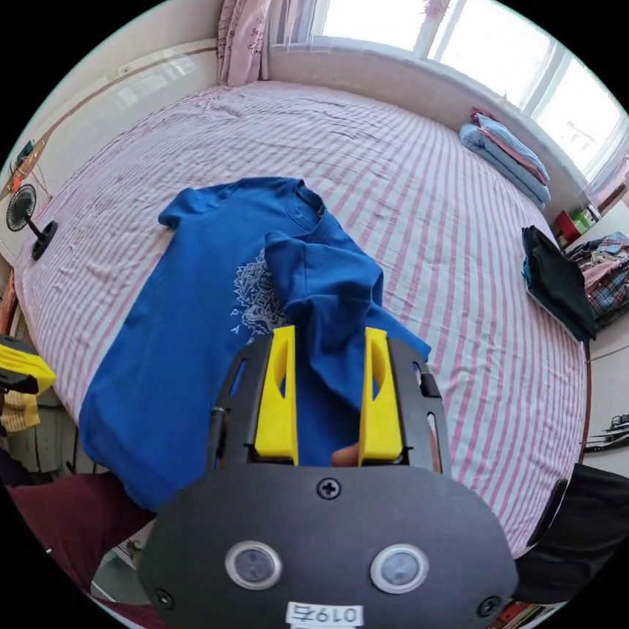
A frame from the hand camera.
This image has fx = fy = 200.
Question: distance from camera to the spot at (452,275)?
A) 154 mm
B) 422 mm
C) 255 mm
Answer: B)

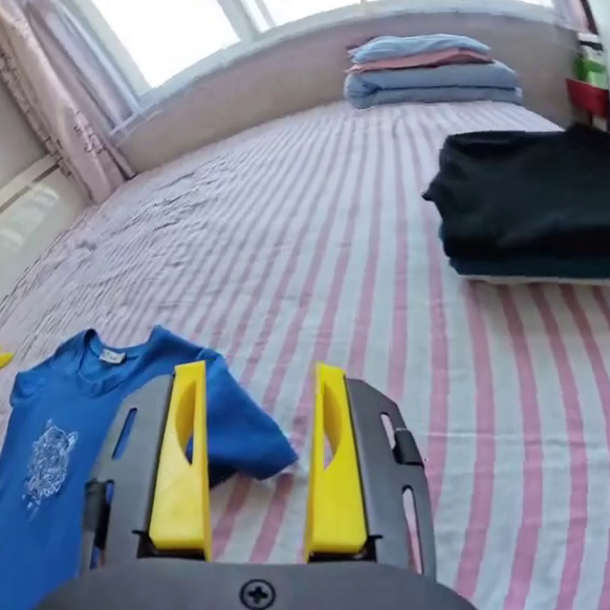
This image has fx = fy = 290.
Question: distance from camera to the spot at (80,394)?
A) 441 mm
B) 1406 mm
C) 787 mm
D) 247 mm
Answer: A)

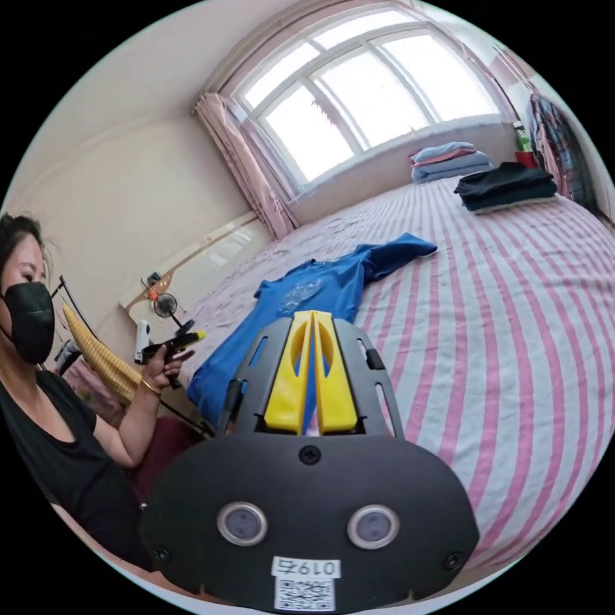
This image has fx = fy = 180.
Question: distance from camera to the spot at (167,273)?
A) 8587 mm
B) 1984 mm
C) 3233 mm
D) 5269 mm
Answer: B)

